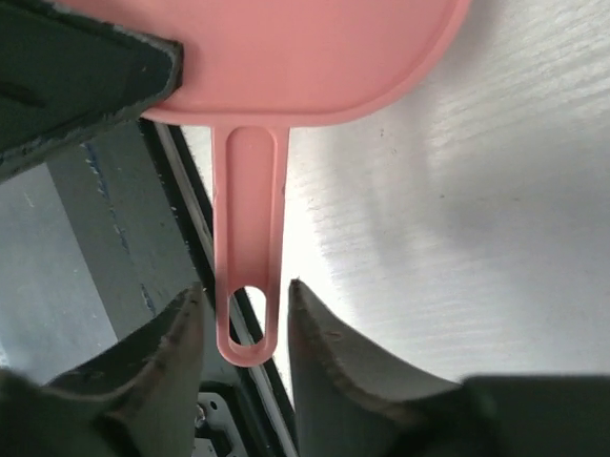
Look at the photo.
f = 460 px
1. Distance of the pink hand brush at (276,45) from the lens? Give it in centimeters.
~12.6 cm
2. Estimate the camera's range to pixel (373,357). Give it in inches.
~3.6 in
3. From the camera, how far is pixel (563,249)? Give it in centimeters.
~15.7 cm
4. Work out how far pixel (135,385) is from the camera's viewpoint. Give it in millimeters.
~68 mm
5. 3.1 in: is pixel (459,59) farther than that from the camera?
yep
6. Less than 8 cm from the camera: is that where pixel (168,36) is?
nope
